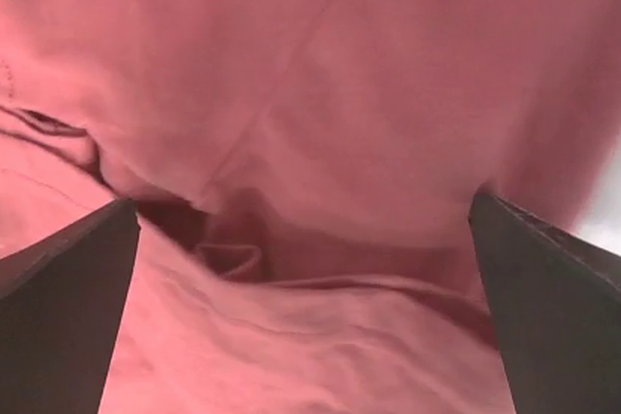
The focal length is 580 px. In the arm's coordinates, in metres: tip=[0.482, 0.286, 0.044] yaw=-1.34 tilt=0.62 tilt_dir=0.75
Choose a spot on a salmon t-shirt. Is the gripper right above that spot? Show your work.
Salmon t-shirt: at (285, 11)
Spot straight below the gripper: (322, 185)
Gap right in the picture ≈ -0.013 m
Gap up in the picture ≈ 0.046 m
Picture right, in the arm's axes = (cos(yaw), sin(yaw)) = (cos(-1.34), sin(-1.34)) = (0.229, -0.973)
Picture up, in the arm's axes = (-sin(yaw), cos(yaw)) = (0.973, 0.229)
Move = gap right · picture right + gap up · picture up = -0.013 · (0.229, -0.973) + 0.046 · (0.973, 0.229) = (0.042, 0.023) m
Goal = tip + move = (0.482, 0.286) + (0.042, 0.023) = (0.524, 0.309) m
Distance to move = √(0.042² + 0.023²) = 0.048 m
Lined up (within 0.02 m)? 0.048 ≥ 0.02, so no
